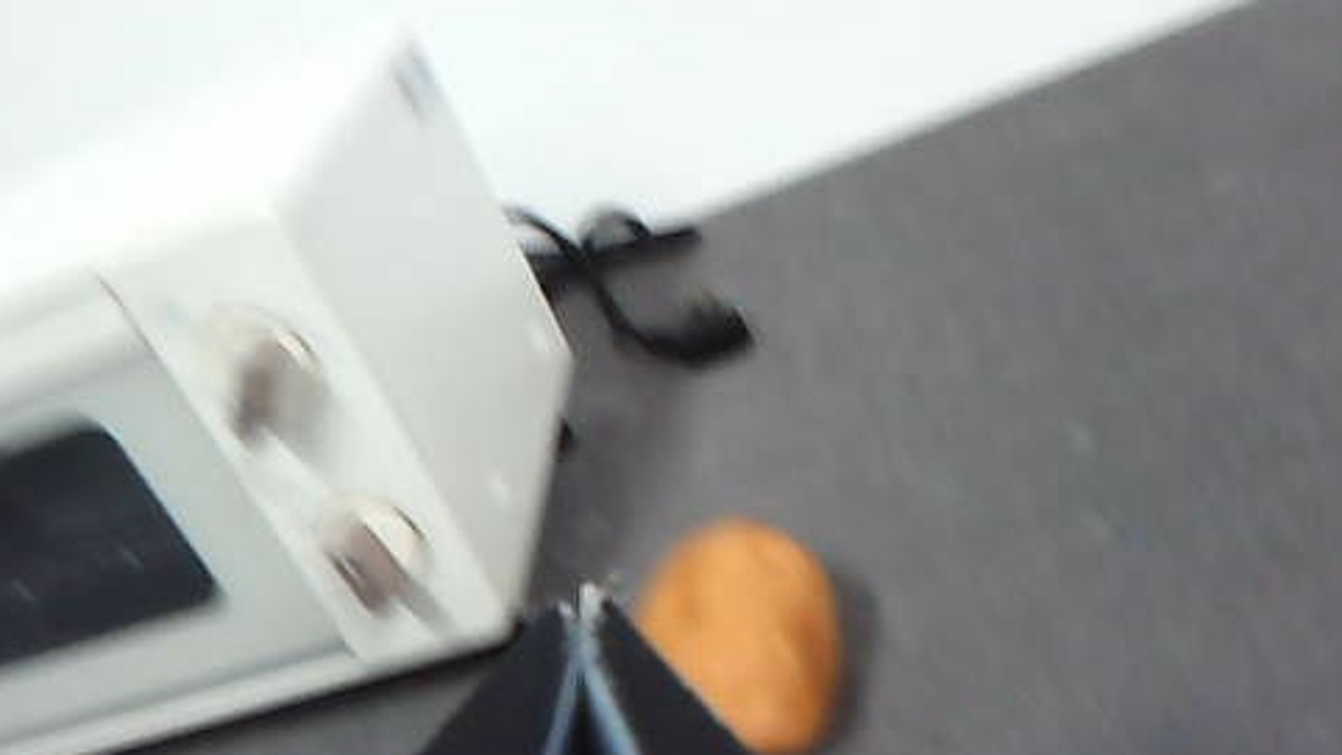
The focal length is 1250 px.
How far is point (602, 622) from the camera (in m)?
0.124
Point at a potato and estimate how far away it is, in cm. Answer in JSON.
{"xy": [761, 636], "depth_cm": 37.2}
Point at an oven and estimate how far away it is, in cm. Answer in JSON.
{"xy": [98, 505], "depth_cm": 45.0}
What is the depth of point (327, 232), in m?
0.410
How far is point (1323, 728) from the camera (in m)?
0.325
